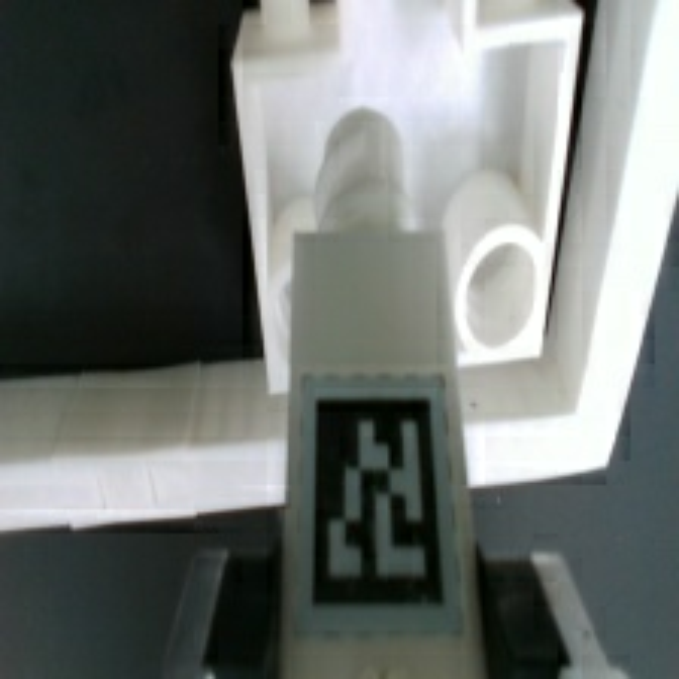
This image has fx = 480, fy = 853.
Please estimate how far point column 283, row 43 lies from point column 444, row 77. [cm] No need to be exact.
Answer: about 6 cm
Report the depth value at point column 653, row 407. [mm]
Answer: about 231 mm
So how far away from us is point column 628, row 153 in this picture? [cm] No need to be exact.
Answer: about 15 cm
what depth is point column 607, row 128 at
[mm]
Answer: about 162 mm
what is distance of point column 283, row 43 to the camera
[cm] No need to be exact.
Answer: about 14 cm
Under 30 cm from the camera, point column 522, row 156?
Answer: yes
